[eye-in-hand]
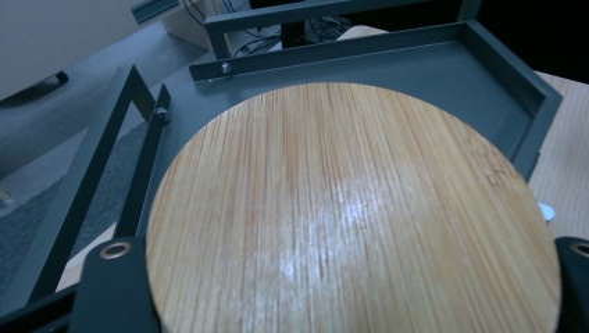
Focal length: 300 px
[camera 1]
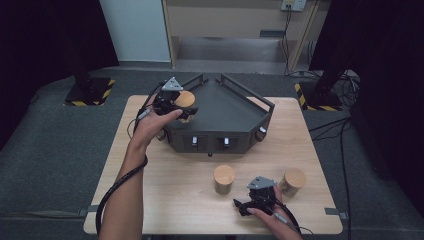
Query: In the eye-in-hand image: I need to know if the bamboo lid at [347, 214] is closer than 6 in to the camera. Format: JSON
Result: {"result": true}
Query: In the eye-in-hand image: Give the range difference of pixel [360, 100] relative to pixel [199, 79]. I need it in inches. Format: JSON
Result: {"result_in": -8.1}
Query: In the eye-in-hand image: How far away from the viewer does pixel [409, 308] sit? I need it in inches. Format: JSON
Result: {"result_in": 2.2}
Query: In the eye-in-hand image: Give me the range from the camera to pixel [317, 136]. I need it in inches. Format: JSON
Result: {"result_in": 3.2}
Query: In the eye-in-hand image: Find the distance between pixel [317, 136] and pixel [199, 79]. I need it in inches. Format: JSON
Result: {"result_in": 9.8}
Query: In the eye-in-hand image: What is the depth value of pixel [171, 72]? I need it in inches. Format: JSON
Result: {"result_in": 68.2}
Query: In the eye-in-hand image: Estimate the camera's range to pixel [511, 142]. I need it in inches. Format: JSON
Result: {"result_in": 8.0}
